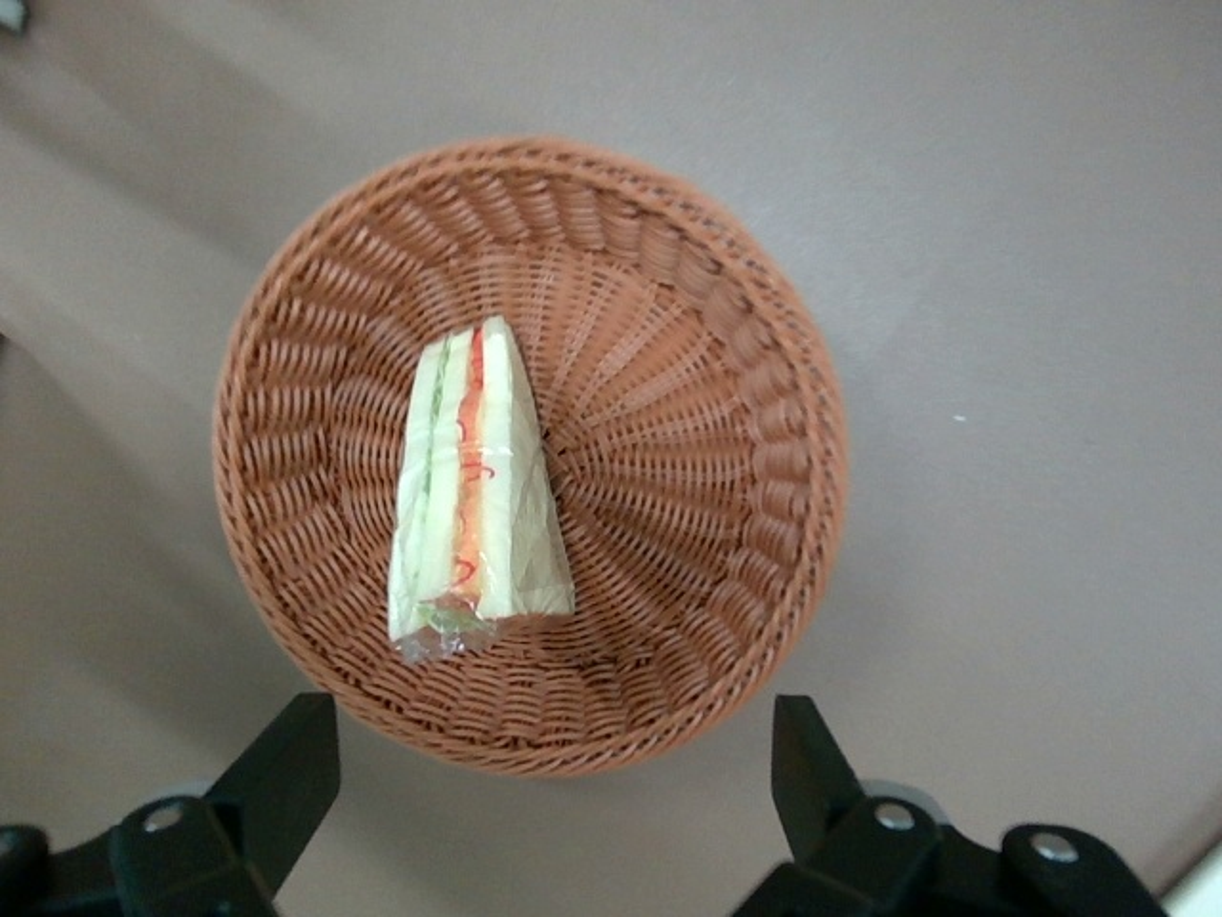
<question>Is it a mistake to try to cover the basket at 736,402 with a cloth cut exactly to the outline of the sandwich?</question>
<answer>yes</answer>
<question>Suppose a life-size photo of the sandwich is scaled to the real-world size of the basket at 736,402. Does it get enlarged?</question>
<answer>yes</answer>
